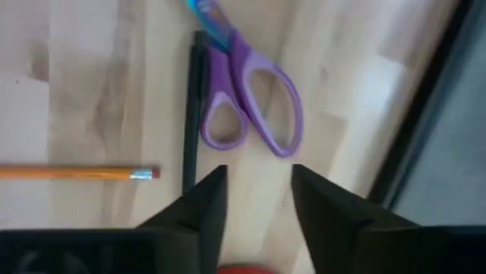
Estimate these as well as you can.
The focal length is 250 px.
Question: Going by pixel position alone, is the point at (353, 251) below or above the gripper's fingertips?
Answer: below

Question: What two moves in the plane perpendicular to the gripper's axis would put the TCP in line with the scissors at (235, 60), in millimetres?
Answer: left 15 mm, up 46 mm

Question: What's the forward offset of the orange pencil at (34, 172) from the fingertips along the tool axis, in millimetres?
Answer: 50 mm

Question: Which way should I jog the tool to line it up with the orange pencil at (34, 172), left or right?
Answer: left

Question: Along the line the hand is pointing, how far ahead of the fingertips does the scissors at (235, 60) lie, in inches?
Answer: 3.0 in

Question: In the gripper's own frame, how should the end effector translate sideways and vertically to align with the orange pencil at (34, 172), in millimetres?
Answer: left 151 mm, down 24 mm

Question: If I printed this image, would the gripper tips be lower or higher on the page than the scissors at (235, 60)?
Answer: lower

